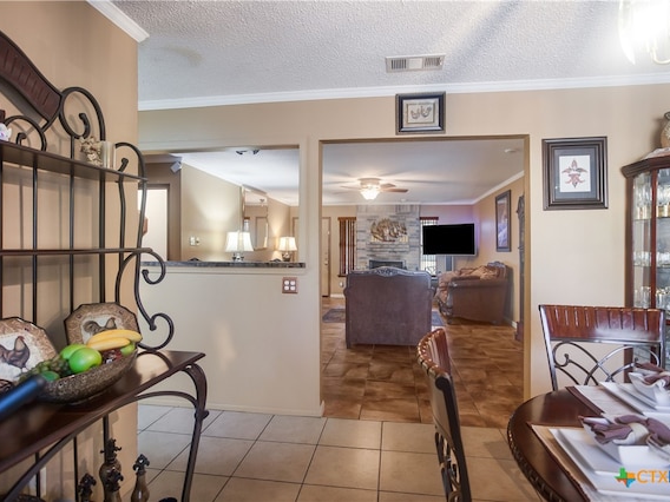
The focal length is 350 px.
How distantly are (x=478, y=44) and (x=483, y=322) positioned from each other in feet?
16.1

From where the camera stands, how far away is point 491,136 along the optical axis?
7.93 ft

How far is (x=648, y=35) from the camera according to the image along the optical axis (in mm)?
1127

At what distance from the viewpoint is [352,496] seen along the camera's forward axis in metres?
1.77

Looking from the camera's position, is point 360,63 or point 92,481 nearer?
point 92,481

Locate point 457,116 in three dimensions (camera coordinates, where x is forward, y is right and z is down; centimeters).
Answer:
(243, 85, -94)

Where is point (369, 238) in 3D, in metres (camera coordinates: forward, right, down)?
(8.90, 0.89, -0.31)

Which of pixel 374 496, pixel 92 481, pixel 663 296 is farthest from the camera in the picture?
pixel 663 296

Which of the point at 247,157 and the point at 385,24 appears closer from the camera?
the point at 385,24

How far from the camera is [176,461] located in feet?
6.84

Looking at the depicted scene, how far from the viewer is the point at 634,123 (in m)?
2.28

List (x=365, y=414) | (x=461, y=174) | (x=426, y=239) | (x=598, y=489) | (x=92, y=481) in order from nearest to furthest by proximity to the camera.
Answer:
1. (x=598, y=489)
2. (x=92, y=481)
3. (x=365, y=414)
4. (x=461, y=174)
5. (x=426, y=239)

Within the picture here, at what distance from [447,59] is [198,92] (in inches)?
68.5

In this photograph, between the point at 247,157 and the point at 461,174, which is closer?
the point at 247,157

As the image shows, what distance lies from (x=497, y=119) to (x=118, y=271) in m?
2.47

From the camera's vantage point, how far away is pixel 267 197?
7562 millimetres

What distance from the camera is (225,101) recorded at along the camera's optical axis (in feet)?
8.66

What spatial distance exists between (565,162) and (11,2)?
2.90 m

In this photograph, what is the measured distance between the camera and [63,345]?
1.45 metres

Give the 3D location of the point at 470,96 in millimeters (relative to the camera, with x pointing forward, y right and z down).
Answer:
(2411, 935, -1074)

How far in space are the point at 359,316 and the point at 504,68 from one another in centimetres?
314

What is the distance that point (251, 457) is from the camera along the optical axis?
2112mm

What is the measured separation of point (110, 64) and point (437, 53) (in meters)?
1.72
